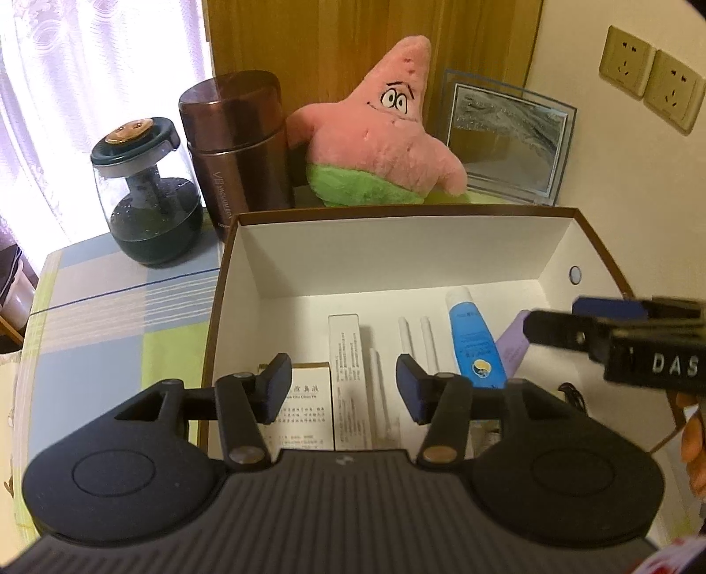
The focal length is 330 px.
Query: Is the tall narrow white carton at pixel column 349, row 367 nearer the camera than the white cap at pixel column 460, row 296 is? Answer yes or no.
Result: Yes.
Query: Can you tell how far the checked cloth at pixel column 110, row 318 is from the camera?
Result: That's 31.5 cm.
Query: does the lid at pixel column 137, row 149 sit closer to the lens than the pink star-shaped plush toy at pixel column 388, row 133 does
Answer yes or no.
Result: Yes.
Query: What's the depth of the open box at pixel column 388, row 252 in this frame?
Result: It's 30.5 cm away.
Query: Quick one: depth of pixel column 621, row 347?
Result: That's 9.3 cm.
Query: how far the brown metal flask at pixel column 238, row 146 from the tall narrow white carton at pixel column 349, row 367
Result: approx 23.3 cm
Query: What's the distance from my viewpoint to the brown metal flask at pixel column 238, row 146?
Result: Roughly 29.6 cm.
